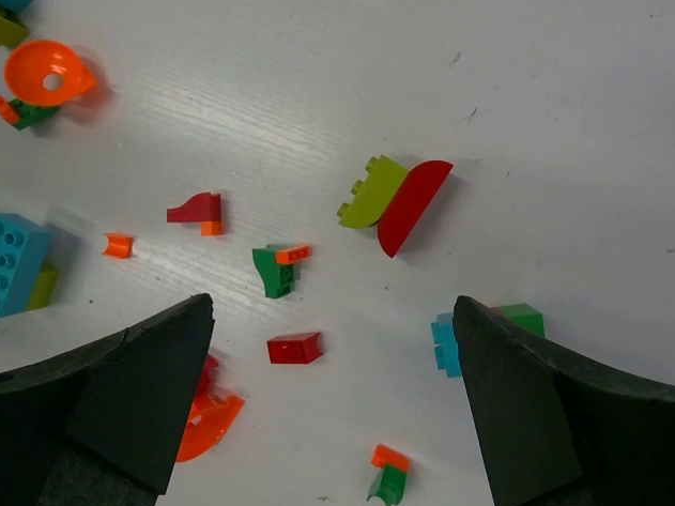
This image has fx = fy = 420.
Pixel column 49, row 350 appears at a camera distance of 0.323 meters.
distance from pixel column 478, row 295 to pixel column 34, row 106 is roughly 0.327 meters
The distance of pixel column 104, row 168 from pixel column 538, row 438 is about 0.320 meters.
Relative to the camera, pixel column 34, row 106 sits at a depth of 0.291 meters.
Taking depth into account, pixel column 509, row 418 and pixel column 131, row 102 are 0.310 meters apart.
